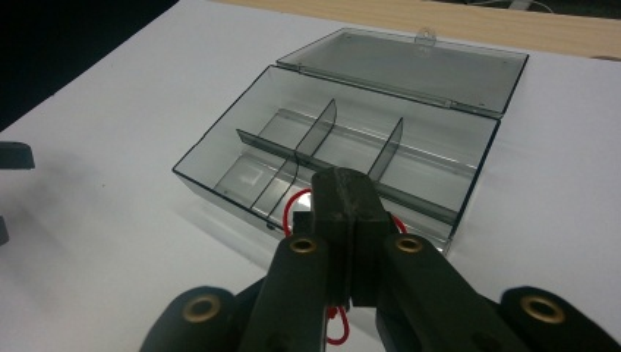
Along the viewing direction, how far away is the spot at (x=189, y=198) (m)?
Approximately 0.265 m.
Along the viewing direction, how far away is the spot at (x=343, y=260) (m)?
Approximately 0.080 m.
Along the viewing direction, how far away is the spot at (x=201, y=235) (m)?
Approximately 0.241 m.
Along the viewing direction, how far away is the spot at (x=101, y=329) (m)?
Approximately 0.214 m.
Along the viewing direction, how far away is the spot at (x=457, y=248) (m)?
Approximately 0.196 m.
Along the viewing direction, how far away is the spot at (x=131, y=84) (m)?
Approximately 0.387 m.
